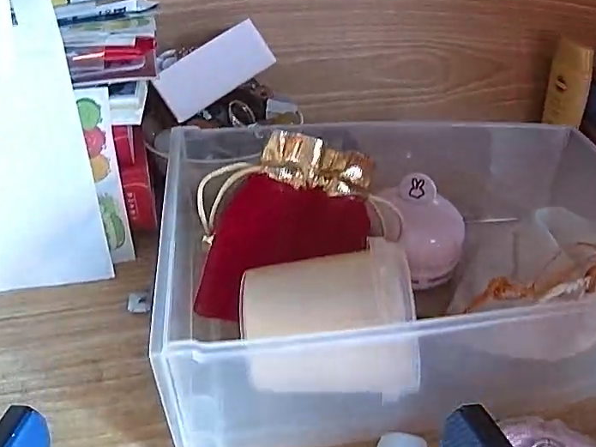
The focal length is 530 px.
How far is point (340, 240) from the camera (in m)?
0.235
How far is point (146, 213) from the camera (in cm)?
31.4
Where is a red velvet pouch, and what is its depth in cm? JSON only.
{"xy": [281, 228], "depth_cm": 23.3}
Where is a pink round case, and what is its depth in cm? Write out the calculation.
Location: (427, 224)
Edges: (402, 179), (450, 278)
Apparent span = √((450 - 402)² + (278 - 179)²) = 110 px
Actual span ≈ 6.0 cm
Depth = focal length × actual span / apparent span = 530 × 6.0 / 110 = 28.9 cm
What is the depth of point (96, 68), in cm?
25.0
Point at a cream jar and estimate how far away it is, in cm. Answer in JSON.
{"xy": [324, 297], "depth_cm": 19.8}
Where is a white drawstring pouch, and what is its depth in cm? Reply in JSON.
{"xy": [556, 280], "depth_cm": 21.4}
